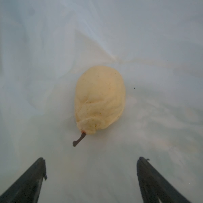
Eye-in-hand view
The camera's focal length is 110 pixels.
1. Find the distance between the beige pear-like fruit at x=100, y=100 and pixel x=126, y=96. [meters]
~0.073 m
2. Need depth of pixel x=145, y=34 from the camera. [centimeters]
Somewhere near 27.6 cm.
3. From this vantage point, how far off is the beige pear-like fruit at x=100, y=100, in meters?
Its depth is about 0.132 m.
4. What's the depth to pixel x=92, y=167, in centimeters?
14.3 cm.
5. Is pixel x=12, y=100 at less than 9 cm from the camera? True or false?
False
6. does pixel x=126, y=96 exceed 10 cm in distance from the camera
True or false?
True
